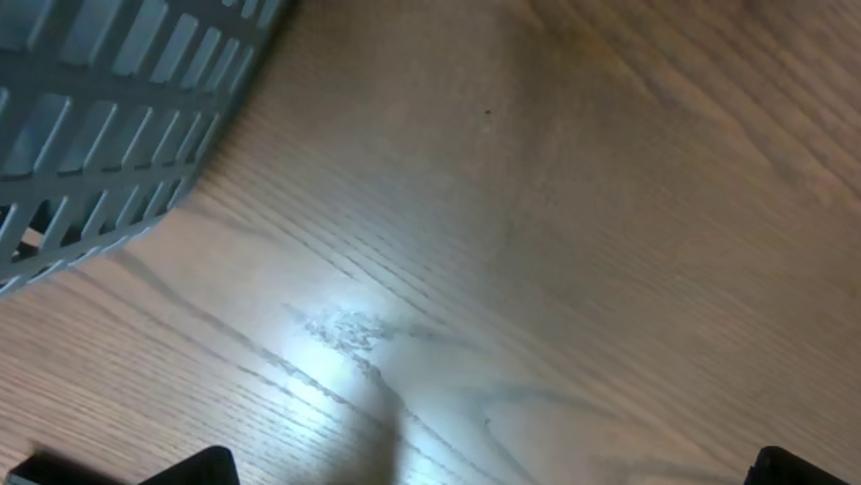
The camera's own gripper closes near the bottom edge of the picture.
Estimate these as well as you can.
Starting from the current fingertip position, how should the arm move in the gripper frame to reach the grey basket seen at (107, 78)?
11.6 cm to the left / 6.1 cm up / 10.0 cm forward
